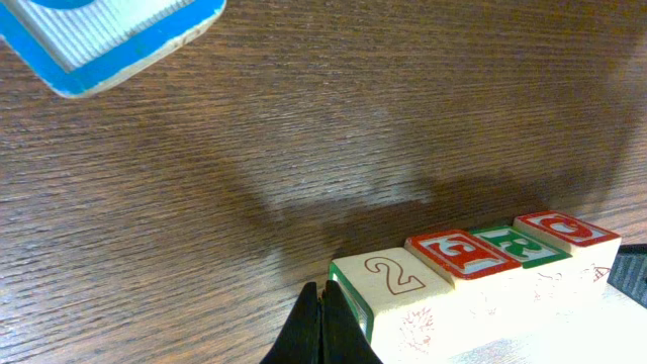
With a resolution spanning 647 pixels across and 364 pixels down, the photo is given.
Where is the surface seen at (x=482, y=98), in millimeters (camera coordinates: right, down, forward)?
(60, -32, 123)

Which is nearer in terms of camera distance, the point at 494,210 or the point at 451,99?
the point at 451,99

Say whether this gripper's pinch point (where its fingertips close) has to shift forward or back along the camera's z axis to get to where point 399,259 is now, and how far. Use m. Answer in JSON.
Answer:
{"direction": "forward", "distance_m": 0.023}

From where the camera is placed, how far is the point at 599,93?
15.1 cm

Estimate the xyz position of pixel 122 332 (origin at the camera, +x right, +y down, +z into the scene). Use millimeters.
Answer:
(-59, 43, 94)

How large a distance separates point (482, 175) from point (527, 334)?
12.2cm

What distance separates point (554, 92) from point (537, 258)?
0.07 meters

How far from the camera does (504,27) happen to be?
117 millimetres

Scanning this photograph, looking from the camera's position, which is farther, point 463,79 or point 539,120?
point 539,120

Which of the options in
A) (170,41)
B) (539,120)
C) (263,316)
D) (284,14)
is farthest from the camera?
(539,120)

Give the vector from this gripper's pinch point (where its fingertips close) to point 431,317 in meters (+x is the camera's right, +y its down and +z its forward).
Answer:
(0.034, 0.007, 0.004)

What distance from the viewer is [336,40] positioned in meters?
0.09

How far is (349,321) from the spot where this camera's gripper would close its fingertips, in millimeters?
25

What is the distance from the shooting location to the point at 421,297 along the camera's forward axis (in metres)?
0.10

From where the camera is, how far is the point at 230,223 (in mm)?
98

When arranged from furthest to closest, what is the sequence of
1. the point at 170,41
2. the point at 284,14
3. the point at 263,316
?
the point at 263,316 > the point at 284,14 > the point at 170,41

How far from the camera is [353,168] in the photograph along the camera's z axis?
4.30 inches

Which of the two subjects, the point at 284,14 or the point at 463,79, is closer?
the point at 284,14

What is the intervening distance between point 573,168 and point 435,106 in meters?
0.10

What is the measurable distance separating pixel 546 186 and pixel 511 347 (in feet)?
0.33

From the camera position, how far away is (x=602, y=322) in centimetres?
23.2

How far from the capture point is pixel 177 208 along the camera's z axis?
0.09 m

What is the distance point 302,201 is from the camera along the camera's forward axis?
0.345 feet

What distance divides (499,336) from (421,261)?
0.04 metres

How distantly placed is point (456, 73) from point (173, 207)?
0.334 ft

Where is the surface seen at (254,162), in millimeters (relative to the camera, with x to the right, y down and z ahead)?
(-20, -6, 95)

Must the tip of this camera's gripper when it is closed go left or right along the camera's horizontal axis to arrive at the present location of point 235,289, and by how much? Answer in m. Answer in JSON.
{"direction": "left", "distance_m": 0.028}
